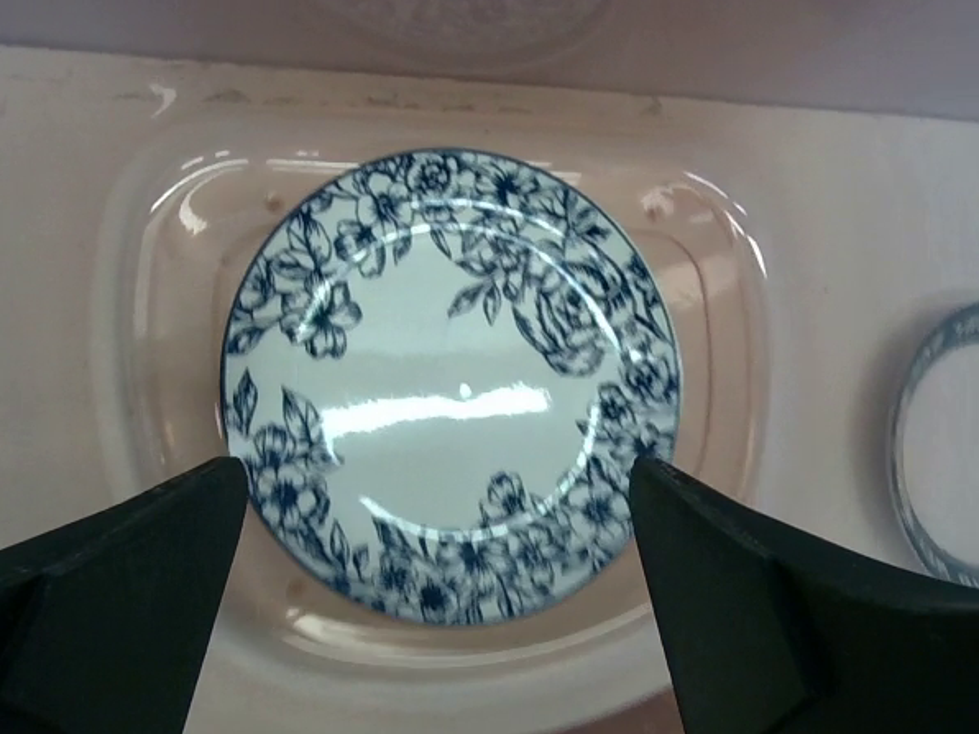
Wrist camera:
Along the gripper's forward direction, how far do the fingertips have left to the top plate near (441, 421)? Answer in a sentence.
That'd be 88 millimeters.
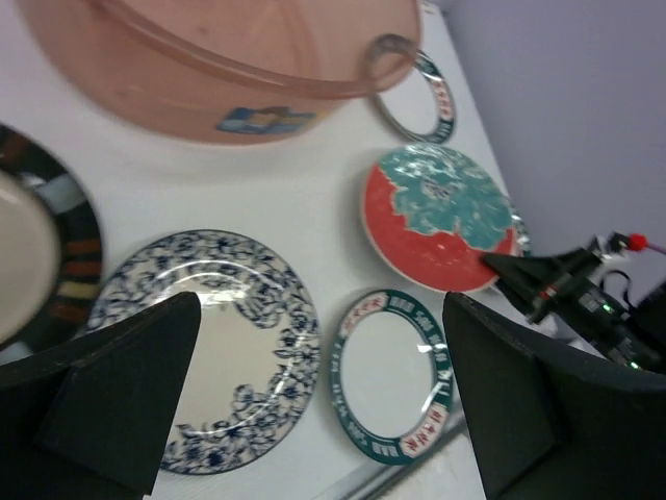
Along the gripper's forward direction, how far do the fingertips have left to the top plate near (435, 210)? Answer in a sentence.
That'd be 314 millimeters.
